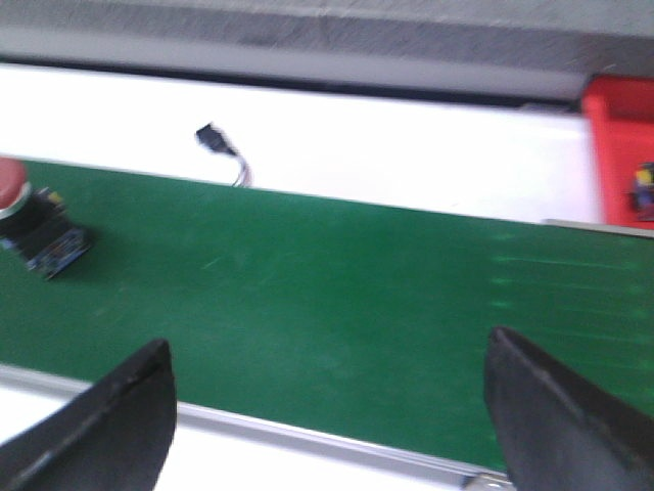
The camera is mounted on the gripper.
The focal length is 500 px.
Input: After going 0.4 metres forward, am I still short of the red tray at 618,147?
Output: No
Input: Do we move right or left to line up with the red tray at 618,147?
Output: Right
